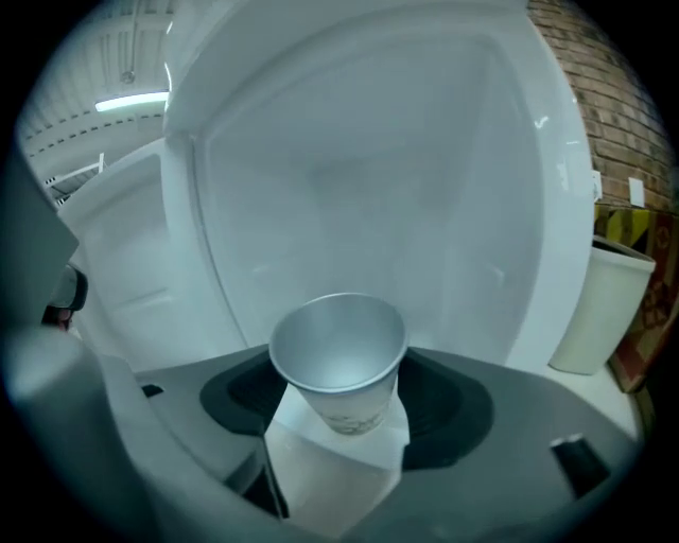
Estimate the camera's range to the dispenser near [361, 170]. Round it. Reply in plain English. The dispenser near [361, 170] has a depth from the camera of 0.20 metres.
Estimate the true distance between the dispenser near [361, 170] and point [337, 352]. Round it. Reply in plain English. Measured in 3D, the distance from the dispenser near [361, 170] to point [337, 352] is 0.22 metres.
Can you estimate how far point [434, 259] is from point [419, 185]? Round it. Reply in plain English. Taking depth into account, point [419, 185] and point [434, 259] are 0.11 metres apart.
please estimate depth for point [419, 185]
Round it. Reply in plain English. The range from the camera to point [419, 185] is 0.19 metres.
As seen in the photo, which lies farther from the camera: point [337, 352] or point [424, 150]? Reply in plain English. Checking point [337, 352] against point [424, 150], the farther from the camera turns out to be point [424, 150].
